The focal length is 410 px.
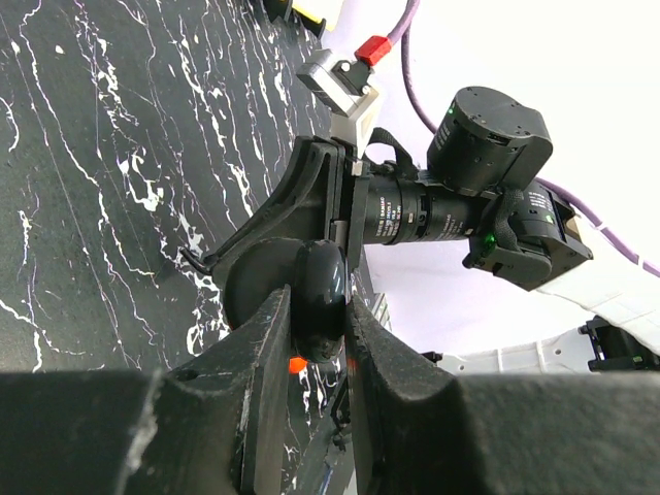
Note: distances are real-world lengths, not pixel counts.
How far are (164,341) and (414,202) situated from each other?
0.665ft

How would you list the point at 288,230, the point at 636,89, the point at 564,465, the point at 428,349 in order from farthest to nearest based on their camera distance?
the point at 428,349 > the point at 636,89 > the point at 288,230 > the point at 564,465

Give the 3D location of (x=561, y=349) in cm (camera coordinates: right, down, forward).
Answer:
(28.1, 11.6, 47.1)

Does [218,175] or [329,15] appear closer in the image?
[218,175]

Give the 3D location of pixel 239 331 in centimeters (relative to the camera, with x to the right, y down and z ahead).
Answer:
(-2.1, 2.1, 10.3)

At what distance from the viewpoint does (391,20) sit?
0.711m

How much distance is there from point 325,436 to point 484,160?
40.7 centimetres

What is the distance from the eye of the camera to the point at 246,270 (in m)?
0.161

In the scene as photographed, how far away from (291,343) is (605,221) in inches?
29.52

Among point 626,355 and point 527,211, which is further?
point 626,355

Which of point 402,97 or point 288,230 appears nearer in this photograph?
point 288,230

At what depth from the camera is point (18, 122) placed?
0.678ft

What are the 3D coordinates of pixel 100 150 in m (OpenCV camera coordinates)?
(-0.140, -0.063, 0.252)

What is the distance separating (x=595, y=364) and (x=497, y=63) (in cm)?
50.3

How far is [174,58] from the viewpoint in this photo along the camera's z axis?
0.332 m

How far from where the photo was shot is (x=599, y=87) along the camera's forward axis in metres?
0.642

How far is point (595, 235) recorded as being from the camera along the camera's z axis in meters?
0.334

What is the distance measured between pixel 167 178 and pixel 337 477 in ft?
1.455

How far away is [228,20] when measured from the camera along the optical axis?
424 mm

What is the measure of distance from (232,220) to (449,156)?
20.6 centimetres

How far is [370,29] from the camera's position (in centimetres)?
72.5

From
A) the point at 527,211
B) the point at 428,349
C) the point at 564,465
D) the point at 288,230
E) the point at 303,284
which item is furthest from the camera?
the point at 428,349

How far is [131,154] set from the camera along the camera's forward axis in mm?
276
